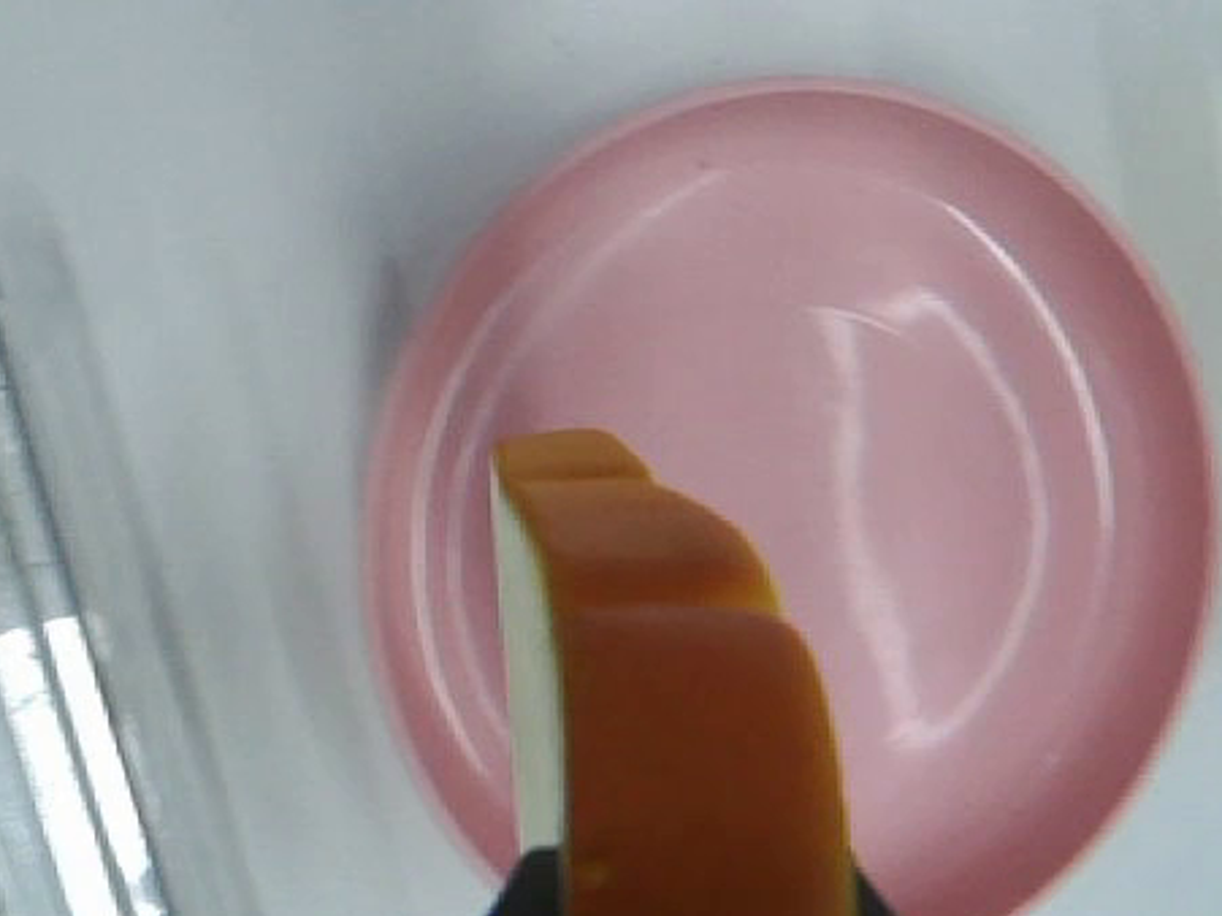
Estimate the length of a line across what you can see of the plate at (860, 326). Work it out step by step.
Real span ≈ 20.2 cm
Opposite edges: (382, 419), (1210, 576)
Span in the image = √((1210 - 382)² + (576 - 419)²) = 843 px
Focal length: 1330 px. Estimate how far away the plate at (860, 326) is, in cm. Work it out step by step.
Depth = focal length · real span / span in the image = 1330 · 20.2 / 843 = 31.9 cm
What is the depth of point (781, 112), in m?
0.30
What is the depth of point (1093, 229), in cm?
31.2
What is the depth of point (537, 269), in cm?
29.7
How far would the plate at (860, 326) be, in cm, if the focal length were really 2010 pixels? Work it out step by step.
Depth = focal length · real span / span in the image = 2010 · 20.2 / 843 = 48.2 cm
